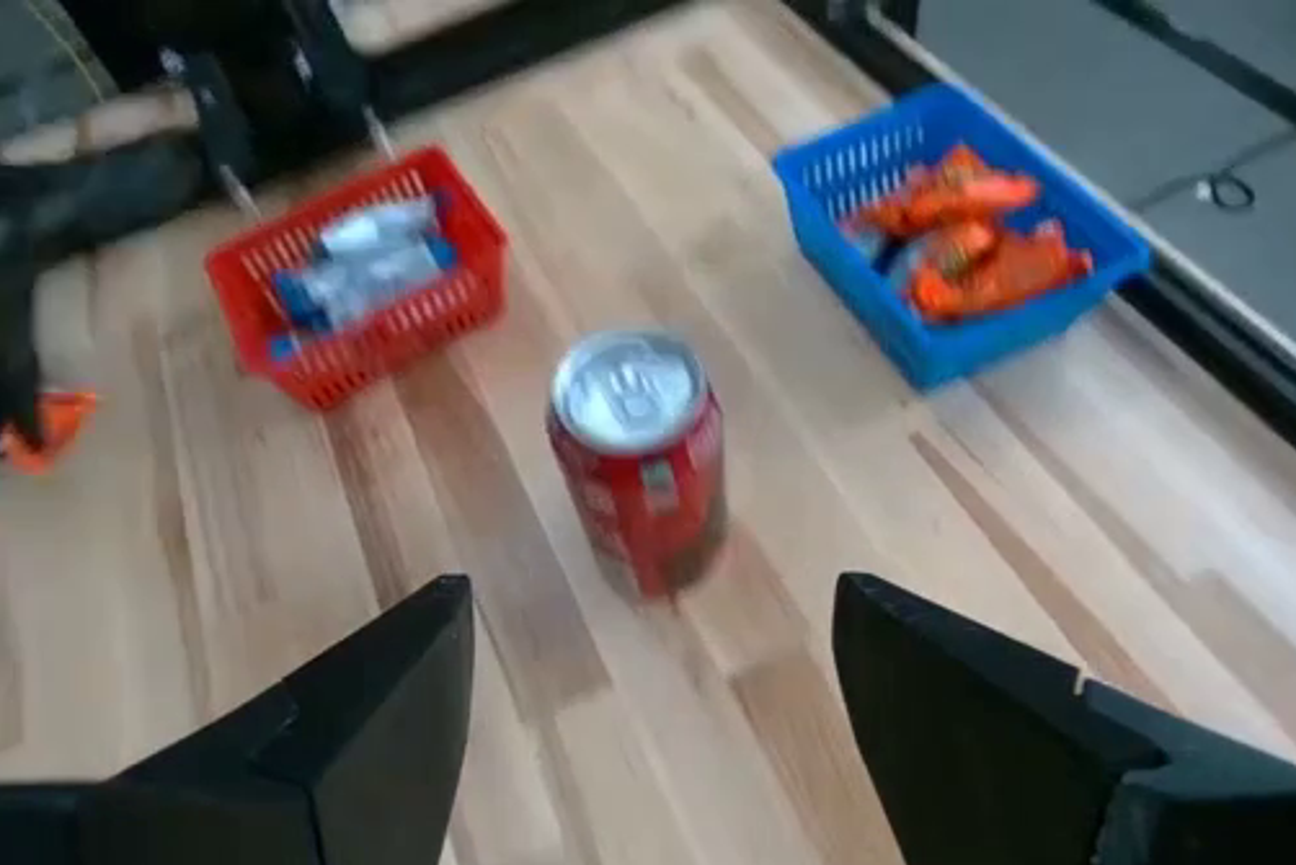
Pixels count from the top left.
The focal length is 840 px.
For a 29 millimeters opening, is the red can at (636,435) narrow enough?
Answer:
No
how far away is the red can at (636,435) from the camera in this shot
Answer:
288 millimeters
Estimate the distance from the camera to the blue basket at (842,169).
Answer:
463 millimeters
